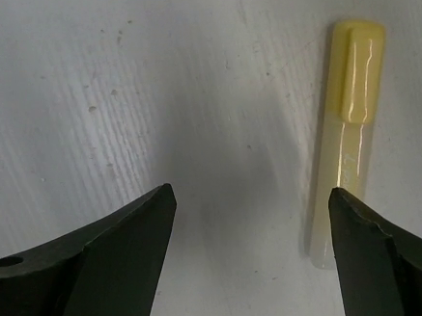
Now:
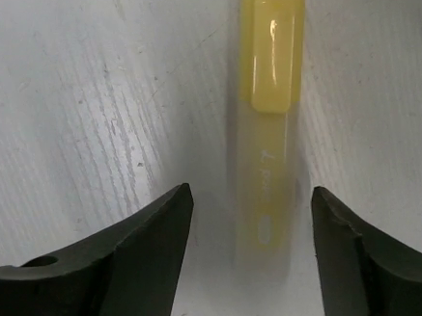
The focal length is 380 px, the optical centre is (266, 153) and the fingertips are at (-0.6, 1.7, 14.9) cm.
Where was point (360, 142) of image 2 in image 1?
out of view
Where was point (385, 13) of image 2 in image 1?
out of view
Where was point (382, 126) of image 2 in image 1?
out of view
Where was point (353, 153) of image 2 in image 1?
out of view
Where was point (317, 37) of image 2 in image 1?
[399, 44]
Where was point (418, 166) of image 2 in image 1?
out of view
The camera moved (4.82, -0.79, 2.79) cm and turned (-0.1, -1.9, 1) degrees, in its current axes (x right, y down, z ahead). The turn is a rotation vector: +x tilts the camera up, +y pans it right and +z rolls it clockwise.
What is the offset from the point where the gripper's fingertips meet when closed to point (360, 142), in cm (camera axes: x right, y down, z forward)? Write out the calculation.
In image 1: out of view, so can't triangulate
Depth ~ 15.9 cm
Right of the camera = (x - centre x) * depth / focal length = (360 - 266) * 15.9 / 380 = 3.9 cm
Down from the camera = (y - centre y) * depth / focal length = (142 - 153) * 15.9 / 380 = -0.5 cm
Offset = (right, down, depth) - fingertips = (3.9, -0.5, 15.9) - (-0.6, 1.7, 14.9) = (4.5, -2.2, 1.0) cm
Would the fingertips close on that exact spot? no
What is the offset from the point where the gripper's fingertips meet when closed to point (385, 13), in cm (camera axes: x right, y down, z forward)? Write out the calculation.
In image 1: out of view, so can't triangulate
Depth ~ 14.9 cm
Right of the camera = (x - centre x) * depth / focal length = (385 - 266) * 14.9 / 380 = 4.7 cm
Down from the camera = (y - centre y) * depth / focal length = (13 - 153) * 14.9 / 380 = -5.5 cm
Offset = (right, down, depth) - fingertips = (4.7, -5.5, 14.9) - (-0.6, 1.7, 14.9) = (5.3, -7.2, 0.0) cm
Would the fingertips close on that exact spot? no
